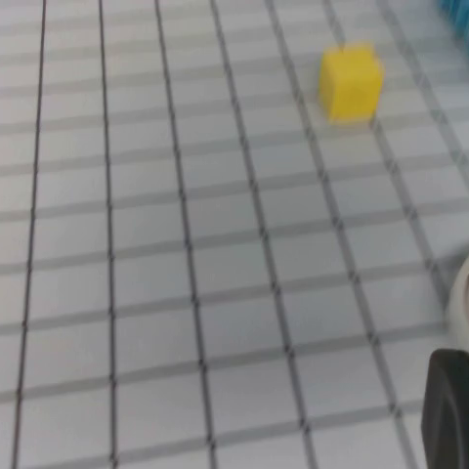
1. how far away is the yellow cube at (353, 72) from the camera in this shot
42 centimetres.
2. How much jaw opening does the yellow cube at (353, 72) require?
5 centimetres.
